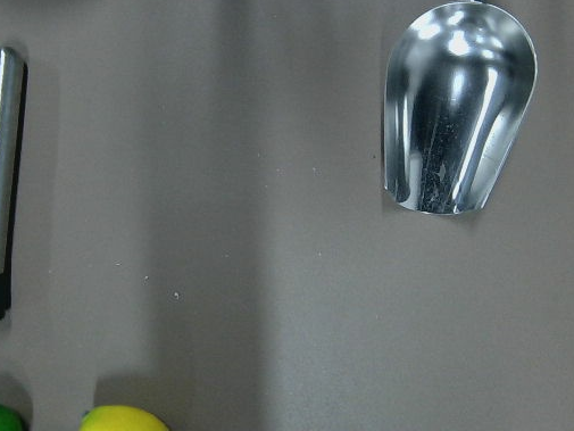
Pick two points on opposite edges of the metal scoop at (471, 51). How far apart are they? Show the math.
Real span ≈ 8.7 cm
Opposite edges: (408, 28), (534, 75)
Span in pixels = √((534 − 408)² + (75 − 28)²) = 134 px
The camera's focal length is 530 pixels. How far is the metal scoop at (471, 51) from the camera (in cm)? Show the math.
Depth = focal length × real span / span in pixels = 530 × 8.7 / 134 = 34.4 cm
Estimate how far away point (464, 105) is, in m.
0.357
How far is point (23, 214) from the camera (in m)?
0.411
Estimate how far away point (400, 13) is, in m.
0.389
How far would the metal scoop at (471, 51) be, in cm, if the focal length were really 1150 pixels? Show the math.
Depth = focal length × real span / span in pixels = 1150 × 8.7 / 134 = 74.7 cm
